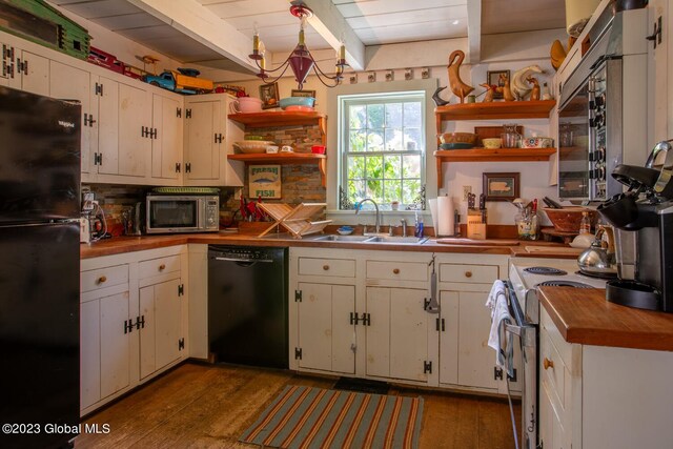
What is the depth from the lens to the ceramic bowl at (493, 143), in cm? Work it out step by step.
Edge pixels: (482, 143), (502, 143)
True size parallel to the image plane ≈ 14.8 cm
Size in the image = 502 - 482 = 20 px
Focal length ≈ 410 px
Distance = focal length · true size / size in the image = 410 · 14.8 / 20 = 303.4 cm
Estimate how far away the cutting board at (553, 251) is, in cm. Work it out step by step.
Edge pixels: (524, 249), (582, 251)
True size parallel to the image plane ≈ 32.7 cm
Size in the image = √((582 - 524)² + (251 - 249)²) = 58 px
Distance = focal length · true size / size in the image = 410 · 32.7 / 58 = 231.2 cm
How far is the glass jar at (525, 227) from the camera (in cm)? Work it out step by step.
Edge pixels: (530, 215), (530, 240)
True size parallel to the image plane ≈ 17.8 cm
Size in the image = 240 - 215 = 25 px
Distance = focal length · true size / size in the image = 410 · 17.8 / 25 = 291.9 cm
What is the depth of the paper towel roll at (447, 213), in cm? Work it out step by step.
Edge pixels: (446, 195), (446, 237)
True size parallel to the image plane ≈ 32.2 cm
Size in the image = 237 - 195 = 42 px
Distance = focal length · true size / size in the image = 410 · 32.2 / 42 = 314.3 cm
